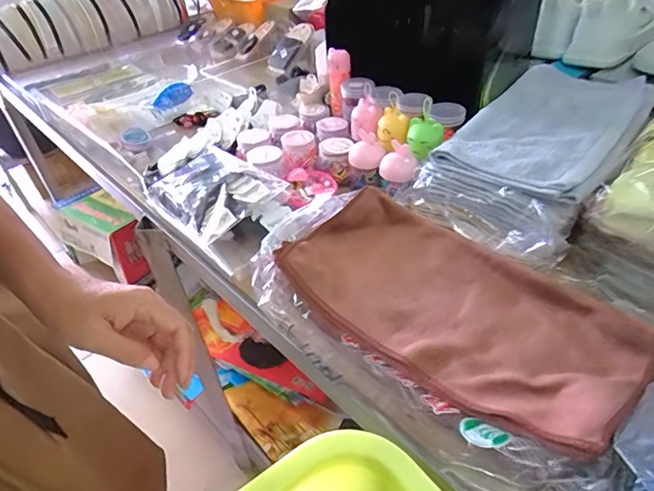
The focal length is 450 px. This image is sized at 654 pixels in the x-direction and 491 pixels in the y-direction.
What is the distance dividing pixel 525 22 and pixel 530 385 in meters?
0.63

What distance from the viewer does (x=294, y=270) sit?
48.1 cm

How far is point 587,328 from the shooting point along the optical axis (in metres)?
0.42

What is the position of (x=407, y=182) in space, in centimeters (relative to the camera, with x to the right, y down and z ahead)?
(10.6, -8.4, 58.8)

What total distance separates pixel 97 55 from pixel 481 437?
4.290 ft

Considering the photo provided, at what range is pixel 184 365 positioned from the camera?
1.151 feet

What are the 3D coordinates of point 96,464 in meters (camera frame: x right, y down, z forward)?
(-0.257, 0.244, 0.500)

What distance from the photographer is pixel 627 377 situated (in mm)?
369

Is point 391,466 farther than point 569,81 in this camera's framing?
No

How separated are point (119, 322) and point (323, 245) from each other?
0.25 metres

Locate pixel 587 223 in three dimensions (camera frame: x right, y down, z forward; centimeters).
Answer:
(28.6, -2.4, 49.0)

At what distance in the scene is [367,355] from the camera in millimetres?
426

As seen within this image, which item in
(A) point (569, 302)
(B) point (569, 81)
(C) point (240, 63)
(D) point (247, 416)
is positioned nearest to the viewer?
(A) point (569, 302)

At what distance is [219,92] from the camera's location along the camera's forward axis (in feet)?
2.98

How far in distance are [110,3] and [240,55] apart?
39.6cm

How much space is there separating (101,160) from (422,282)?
625 millimetres

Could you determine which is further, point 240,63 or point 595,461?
point 240,63

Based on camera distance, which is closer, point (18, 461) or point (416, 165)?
point (18, 461)

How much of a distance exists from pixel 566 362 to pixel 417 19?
0.73 m

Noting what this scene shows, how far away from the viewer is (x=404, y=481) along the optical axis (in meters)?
0.33

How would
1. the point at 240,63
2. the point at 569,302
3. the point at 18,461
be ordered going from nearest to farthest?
the point at 18,461 < the point at 569,302 < the point at 240,63

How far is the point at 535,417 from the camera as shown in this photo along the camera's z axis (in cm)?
34.4

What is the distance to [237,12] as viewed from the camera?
1.27 meters
